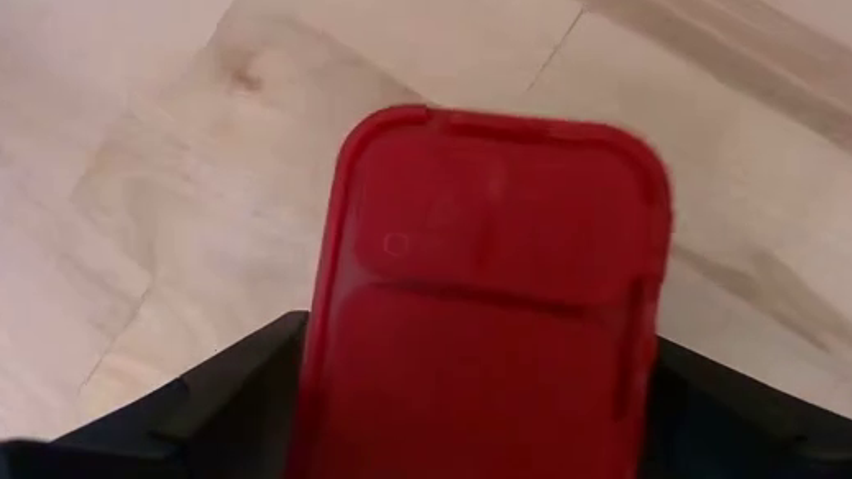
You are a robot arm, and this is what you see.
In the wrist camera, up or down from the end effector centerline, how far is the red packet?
up by 1.8 cm
